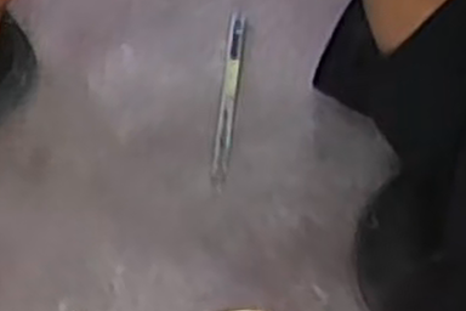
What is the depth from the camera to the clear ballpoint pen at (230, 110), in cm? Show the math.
Opposite edges: (240, 13), (217, 185)
True size across the line of sight ≈ 13.2 cm
Size in pixels = √((240 - 217)² + (185 - 13)²) = 174 px
Focal length ≈ 940 px
Distance = focal length · true size / size in pixels = 940 · 13.2 / 174 = 71.3 cm
